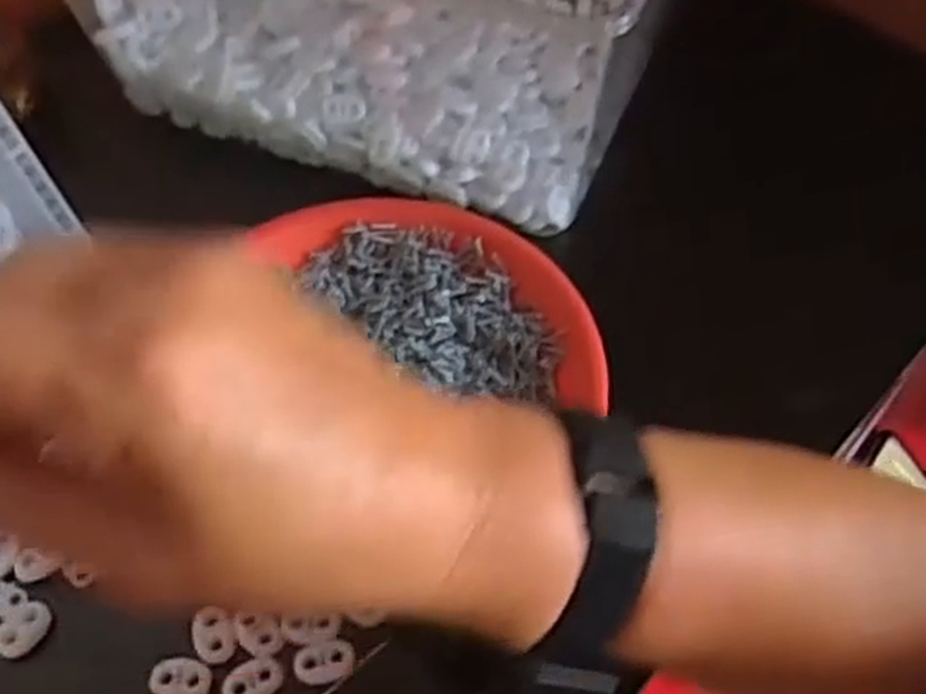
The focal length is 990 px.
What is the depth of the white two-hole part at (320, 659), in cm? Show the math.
Edge pixels: (293, 662), (355, 662)
Real size ≈ 2.4 cm
Size in pixels = 355 - 293 = 62 px
Distance from the camera = focal length × real size / size in pixels = 990 × 2.4 / 62 = 38.3 cm
